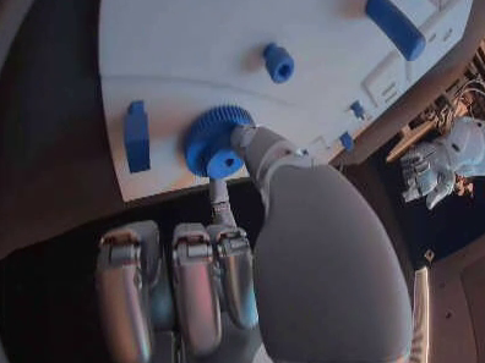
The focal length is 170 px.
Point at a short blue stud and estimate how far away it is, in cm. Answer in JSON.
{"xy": [278, 61], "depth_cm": 6.6}
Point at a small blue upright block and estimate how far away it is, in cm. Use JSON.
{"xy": [137, 135], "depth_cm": 6.2}
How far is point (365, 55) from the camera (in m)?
0.11
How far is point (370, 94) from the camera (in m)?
0.17
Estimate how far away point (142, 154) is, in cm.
6.8
